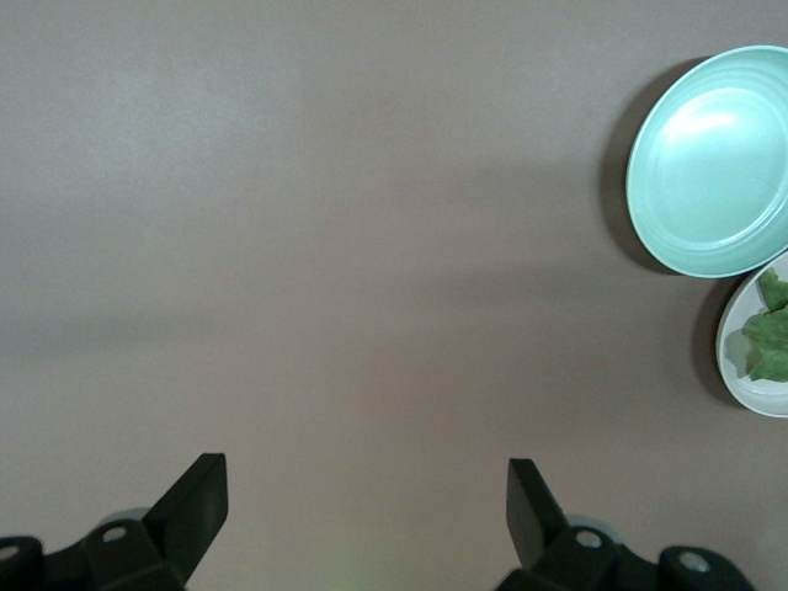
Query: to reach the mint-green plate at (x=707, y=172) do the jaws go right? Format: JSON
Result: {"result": true}
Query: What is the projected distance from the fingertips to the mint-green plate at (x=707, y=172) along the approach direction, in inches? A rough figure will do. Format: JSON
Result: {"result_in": 11}
